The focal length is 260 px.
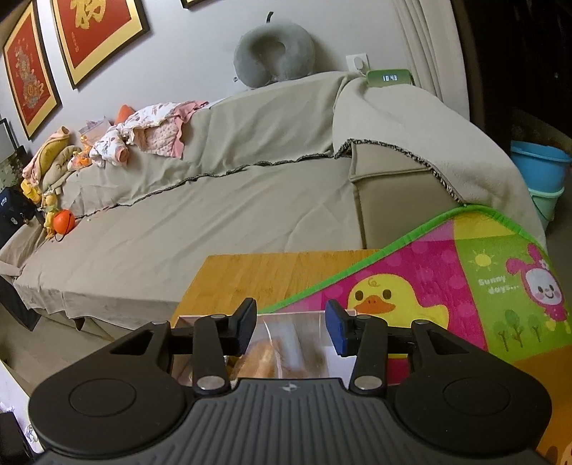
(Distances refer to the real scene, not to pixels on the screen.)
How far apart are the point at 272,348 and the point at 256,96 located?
0.869 meters

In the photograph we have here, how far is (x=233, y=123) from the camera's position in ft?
2.957

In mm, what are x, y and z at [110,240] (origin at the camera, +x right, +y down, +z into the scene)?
(-681, -2, 848)

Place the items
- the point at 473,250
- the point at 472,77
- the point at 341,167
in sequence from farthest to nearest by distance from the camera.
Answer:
the point at 341,167, the point at 472,77, the point at 473,250

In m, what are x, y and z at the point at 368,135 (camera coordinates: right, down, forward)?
(0.122, -0.164, 0.380)

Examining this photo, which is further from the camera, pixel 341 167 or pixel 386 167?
pixel 341 167

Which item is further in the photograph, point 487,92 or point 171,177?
point 171,177

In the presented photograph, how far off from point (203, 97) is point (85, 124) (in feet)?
2.969

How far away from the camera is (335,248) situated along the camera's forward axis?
50.6cm

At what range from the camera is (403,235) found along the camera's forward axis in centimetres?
35.6

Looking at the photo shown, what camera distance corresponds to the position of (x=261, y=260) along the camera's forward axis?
437 mm

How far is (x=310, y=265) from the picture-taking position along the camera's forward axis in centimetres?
39.3

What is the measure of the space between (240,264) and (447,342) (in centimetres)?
39.4

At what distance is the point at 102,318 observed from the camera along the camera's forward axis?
2.478 ft

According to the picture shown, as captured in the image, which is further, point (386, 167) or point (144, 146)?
point (144, 146)

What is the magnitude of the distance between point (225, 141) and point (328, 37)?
0.597m

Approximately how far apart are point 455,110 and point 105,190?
1572 mm

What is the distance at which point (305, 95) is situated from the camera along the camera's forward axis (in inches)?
31.64

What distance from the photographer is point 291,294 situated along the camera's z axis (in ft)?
1.178

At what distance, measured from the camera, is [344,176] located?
2.385 feet

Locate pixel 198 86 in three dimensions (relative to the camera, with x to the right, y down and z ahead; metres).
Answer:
(-0.418, -0.706, 1.016)

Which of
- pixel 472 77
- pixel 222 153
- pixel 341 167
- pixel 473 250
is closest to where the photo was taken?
pixel 473 250

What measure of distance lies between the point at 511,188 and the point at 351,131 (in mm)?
284
